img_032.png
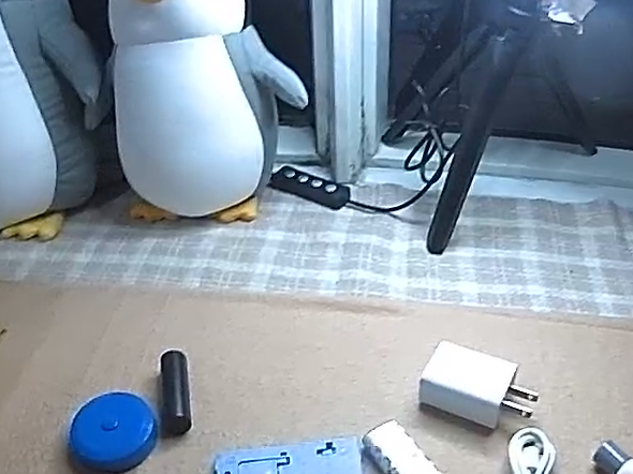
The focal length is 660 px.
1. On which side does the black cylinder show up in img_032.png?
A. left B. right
A
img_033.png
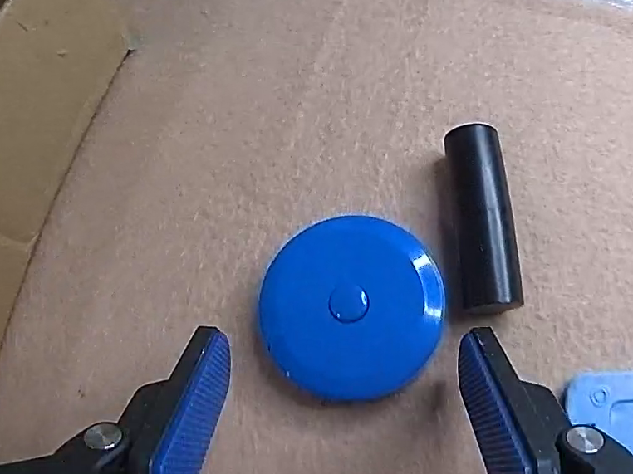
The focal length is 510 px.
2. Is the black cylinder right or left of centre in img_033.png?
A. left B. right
B
